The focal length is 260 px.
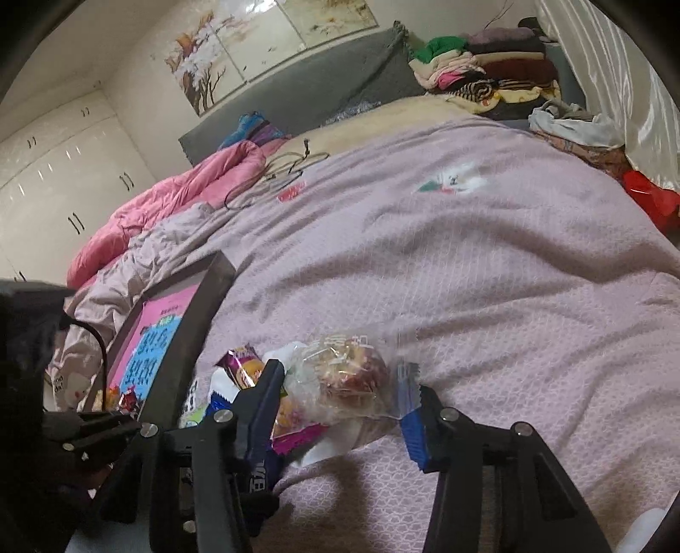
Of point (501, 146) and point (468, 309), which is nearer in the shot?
point (468, 309)

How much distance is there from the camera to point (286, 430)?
12.0 centimetres

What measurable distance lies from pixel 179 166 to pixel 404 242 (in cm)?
296.2

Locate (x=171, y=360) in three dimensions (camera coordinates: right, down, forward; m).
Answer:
(-0.151, 0.057, 0.198)

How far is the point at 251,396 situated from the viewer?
0.09m

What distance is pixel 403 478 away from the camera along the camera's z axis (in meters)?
0.09

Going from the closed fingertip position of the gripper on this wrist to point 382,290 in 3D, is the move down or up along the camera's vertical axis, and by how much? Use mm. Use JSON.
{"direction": "up", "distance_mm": 41}

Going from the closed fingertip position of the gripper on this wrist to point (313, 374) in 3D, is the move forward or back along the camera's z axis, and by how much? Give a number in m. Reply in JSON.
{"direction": "back", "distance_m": 0.024}

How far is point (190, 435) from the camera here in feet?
0.23

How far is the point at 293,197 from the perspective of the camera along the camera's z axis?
43.0cm

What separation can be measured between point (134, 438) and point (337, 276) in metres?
0.16

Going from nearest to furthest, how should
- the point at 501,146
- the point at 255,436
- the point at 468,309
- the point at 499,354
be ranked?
the point at 255,436, the point at 499,354, the point at 468,309, the point at 501,146

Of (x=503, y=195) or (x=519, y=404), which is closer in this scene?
(x=519, y=404)

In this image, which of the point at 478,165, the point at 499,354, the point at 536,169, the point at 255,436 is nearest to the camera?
the point at 255,436

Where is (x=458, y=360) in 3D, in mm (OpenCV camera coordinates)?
(63, 33, 123)

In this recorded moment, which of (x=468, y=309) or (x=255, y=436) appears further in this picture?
(x=468, y=309)

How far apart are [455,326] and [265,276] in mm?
196

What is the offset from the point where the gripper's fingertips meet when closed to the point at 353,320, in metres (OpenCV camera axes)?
(0.009, -0.022, 0.034)

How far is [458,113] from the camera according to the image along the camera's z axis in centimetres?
57.3

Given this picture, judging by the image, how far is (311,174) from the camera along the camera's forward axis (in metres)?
0.52

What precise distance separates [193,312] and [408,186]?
27.2 cm

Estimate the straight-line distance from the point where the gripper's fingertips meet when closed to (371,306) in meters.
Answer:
0.05

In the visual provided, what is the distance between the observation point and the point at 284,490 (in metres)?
0.11

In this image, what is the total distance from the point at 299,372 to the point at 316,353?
0.01m

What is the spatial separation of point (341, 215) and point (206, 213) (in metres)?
0.52

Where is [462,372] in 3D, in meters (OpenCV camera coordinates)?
(0.063, 0.038, 0.118)

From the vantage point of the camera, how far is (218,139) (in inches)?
71.59
